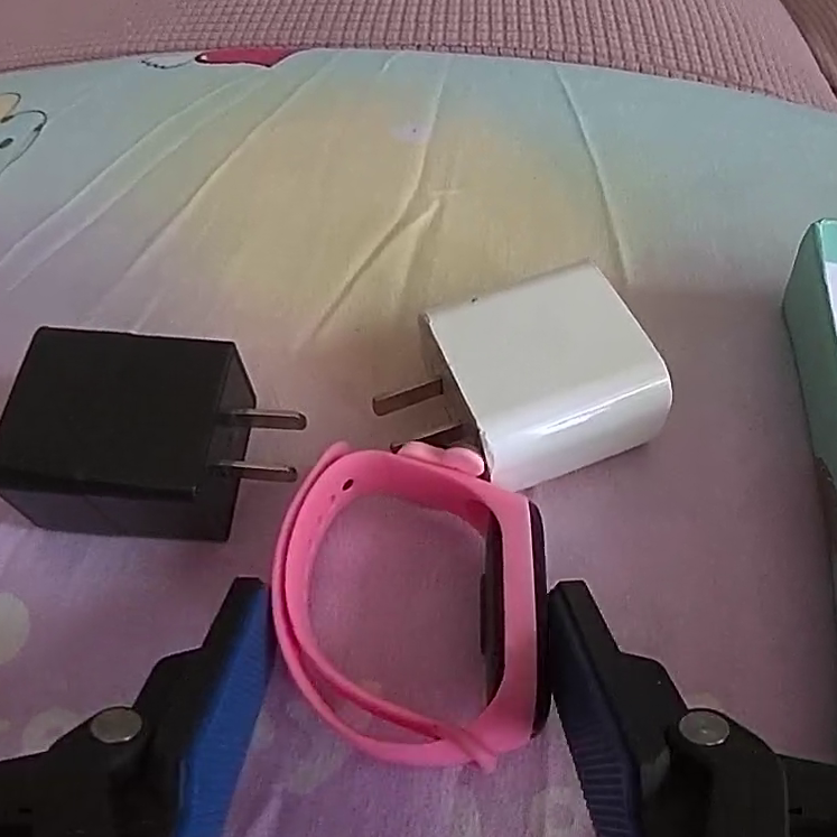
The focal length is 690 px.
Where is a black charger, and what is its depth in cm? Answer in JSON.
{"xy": [123, 429], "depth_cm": 13.2}
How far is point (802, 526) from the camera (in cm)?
13.2
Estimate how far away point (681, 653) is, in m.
0.12
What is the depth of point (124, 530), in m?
0.14
